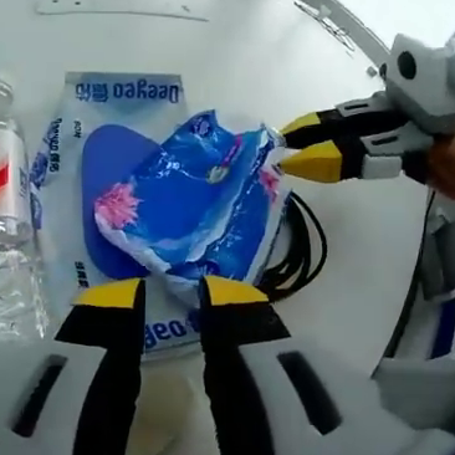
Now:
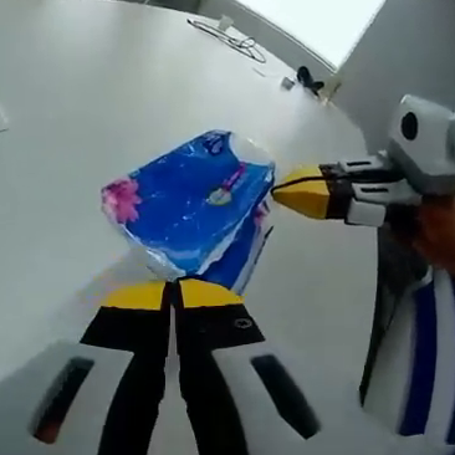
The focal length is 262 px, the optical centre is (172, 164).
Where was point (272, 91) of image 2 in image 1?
[360, 73]
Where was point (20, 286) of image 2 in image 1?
[239, 85]
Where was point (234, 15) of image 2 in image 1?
[330, 7]
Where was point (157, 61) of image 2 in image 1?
[283, 21]
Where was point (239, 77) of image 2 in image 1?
[336, 52]
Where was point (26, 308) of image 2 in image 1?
[244, 95]
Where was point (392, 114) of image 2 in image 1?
out of view
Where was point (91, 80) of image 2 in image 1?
[248, 16]
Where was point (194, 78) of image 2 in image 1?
[308, 40]
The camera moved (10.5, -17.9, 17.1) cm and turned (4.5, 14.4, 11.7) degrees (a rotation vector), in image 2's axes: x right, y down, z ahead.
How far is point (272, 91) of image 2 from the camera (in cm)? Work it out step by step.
Match in image 1: (360, 73)
Lens distortion: too large to triangulate
Depth by eye ≈ 82.4 cm
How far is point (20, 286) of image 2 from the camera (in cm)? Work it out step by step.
Match in image 1: (239, 85)
Lens distortion: too large to triangulate
Depth by eye ≈ 16.5 cm
